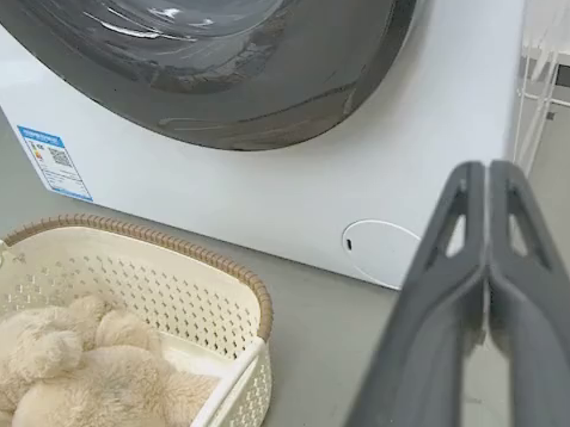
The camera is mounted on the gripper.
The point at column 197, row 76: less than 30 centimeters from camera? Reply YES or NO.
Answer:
NO
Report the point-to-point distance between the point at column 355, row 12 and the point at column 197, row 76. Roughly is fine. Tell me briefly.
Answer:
~18 centimeters
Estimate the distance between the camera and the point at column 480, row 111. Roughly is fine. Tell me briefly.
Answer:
Approximately 45 centimeters.
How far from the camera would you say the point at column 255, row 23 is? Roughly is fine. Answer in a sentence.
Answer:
The point at column 255, row 23 sits about 51 centimeters away.
